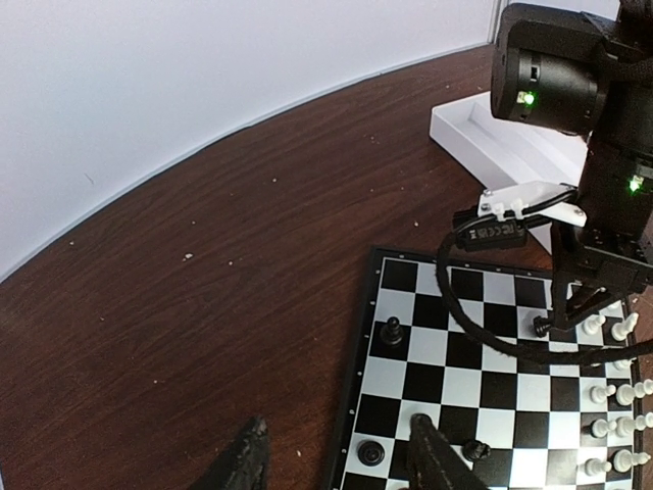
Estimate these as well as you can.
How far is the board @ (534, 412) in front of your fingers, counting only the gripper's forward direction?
I'd say 9.3 centimetres.
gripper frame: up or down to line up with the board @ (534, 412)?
Go down.
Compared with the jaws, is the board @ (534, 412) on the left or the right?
Easy: right.
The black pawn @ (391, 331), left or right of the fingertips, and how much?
That's 4.2 centimetres right.
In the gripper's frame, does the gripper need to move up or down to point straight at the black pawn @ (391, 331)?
Shift down.
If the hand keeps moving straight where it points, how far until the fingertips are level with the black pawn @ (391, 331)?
Approx. 15.7 centimetres.
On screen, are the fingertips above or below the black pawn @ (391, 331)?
The fingertips appear below the black pawn @ (391, 331) in the picture.
